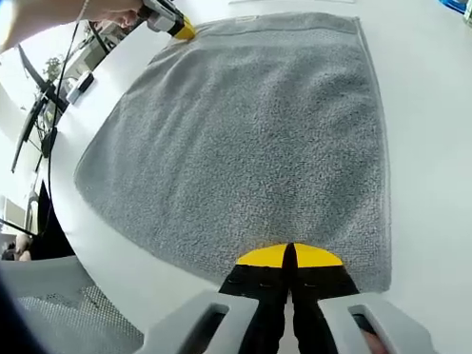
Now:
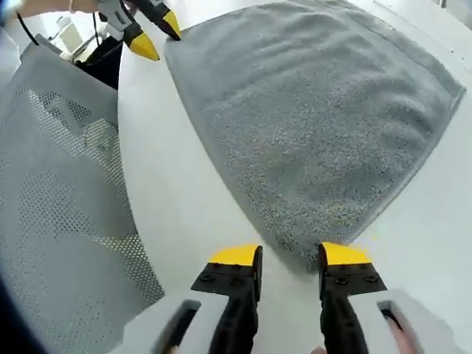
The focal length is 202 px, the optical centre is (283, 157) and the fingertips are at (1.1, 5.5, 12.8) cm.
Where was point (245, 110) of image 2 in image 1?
[195, 214]
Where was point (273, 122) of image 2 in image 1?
[228, 204]
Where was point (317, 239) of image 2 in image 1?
[357, 266]
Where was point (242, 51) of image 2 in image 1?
[144, 151]
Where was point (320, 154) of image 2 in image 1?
[295, 199]
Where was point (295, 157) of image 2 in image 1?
[277, 221]
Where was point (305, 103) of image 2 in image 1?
[240, 158]
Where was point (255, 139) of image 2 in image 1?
[229, 235]
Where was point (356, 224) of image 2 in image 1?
[379, 222]
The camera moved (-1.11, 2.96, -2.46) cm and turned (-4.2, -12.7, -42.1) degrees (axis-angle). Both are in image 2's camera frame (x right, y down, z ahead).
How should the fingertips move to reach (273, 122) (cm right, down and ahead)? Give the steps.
In image 1: (228, 204)
Lens distortion: small
Without the rotation = (228, 204) rotated by (4.2, 12.7, 42.1) degrees = (260, 157)
Disparity in y = 157 − 122 = 35 px
Pixels from centre = 157 − 157 = 0 px
Depth = (focal length × move down − pixels from centre × move ahead) / disparity = (202 × 2.96 − 0 × (-2.46)) / 35 = (597.92 − 0) / 35 = 597.92 / 35 = 17.1 cm
Right of the camera = (x − centre x) × depth / focal length = (273 − 283) × 17.1 / 202 = -0.8 cm
Down from the camera = (y − centre y) × depth / focal length = (122 − 157) × 17.1 / 202 = -3.0 cm
Offset = (right, down, depth) − fingertips = (-0.8, -3.0, 17.1) − (1.1, 5.5, 12.8) = (-1.9, -8.5, 4.3) cm
Would the fingertips close on that exact spot? no
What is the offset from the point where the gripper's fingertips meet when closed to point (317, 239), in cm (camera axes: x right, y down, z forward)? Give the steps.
In image 1: (357, 266)
Lens distortion: too large to triangulate
Estimated depth ≈ 13.0 cm
Right of the camera ≈ 2.4 cm
Down from the camera ≈ 5.7 cm
Offset = (right, down, depth) − fingertips = (2.4, 5.7, 13.0) − (1.1, 5.5, 12.8) = (1.3, 0.2, 0.2) cm
Would the fingertips close on that exact spot? yes
